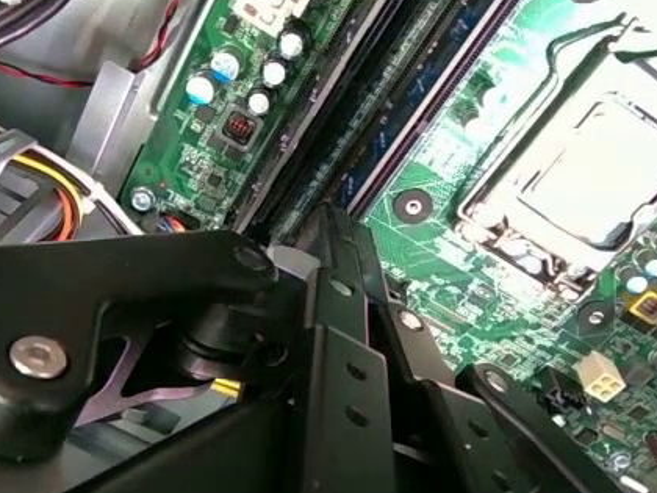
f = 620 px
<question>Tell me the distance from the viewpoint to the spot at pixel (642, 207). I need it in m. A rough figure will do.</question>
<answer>The camera is 0.19m from the spot at pixel (642, 207).</answer>
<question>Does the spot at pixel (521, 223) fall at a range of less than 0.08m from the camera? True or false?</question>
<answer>false</answer>
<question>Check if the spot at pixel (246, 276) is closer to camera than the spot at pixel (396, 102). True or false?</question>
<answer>true</answer>
